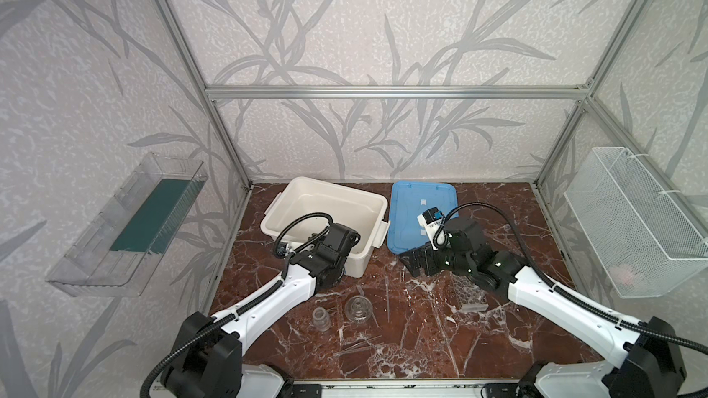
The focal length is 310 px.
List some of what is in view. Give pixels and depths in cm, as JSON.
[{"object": "clear glass alcohol lamp", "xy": [358, 309], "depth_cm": 84.7}, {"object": "pink item in basket", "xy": [624, 274], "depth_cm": 73.9}, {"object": "small clear glass beaker", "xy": [321, 318], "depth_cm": 81.2}]
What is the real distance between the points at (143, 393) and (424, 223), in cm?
55.7
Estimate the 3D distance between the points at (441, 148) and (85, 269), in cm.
104.6
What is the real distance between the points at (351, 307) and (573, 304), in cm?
54.7
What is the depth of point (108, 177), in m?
0.647
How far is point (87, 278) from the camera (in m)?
0.603
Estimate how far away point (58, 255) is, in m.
0.550
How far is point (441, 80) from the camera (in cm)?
96.7
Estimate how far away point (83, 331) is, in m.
0.597
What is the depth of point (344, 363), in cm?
81.4
